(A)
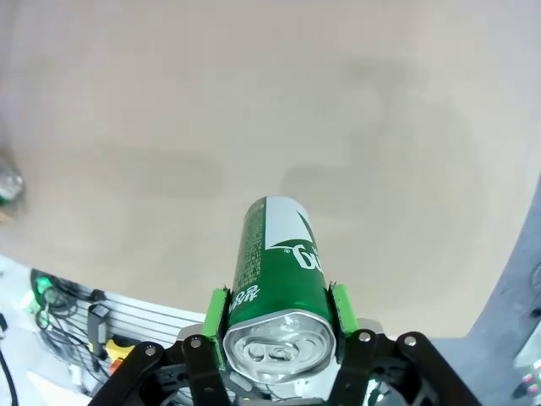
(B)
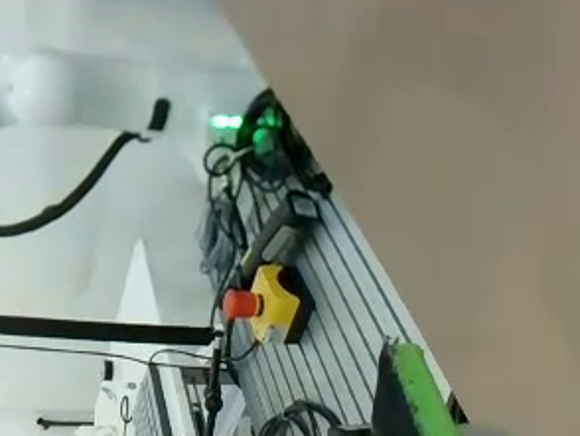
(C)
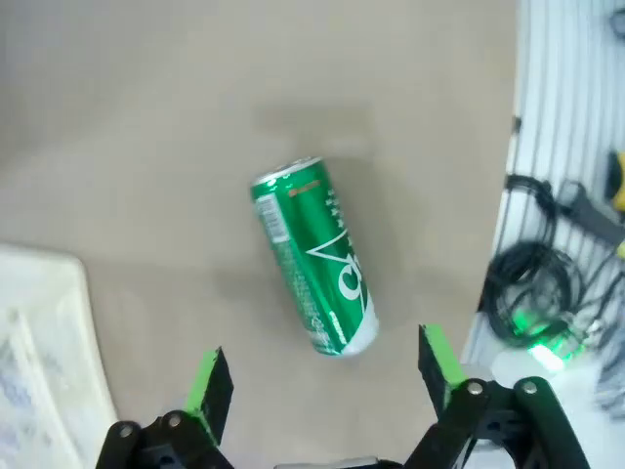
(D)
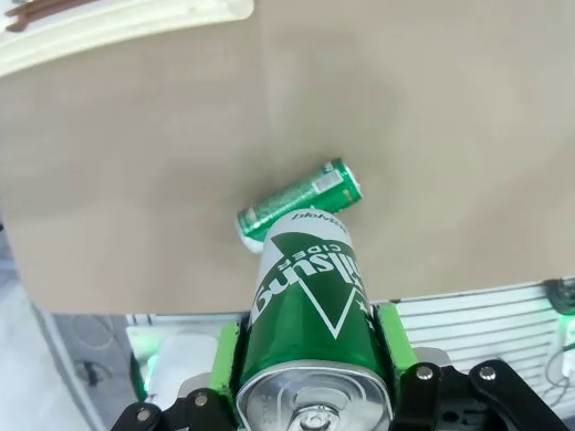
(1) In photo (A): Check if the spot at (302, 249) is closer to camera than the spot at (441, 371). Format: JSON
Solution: {"result": false}
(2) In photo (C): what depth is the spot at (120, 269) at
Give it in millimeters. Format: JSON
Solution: {"result_mm": 249}
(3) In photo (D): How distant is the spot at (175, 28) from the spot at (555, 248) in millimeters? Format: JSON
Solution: {"result_mm": 579}
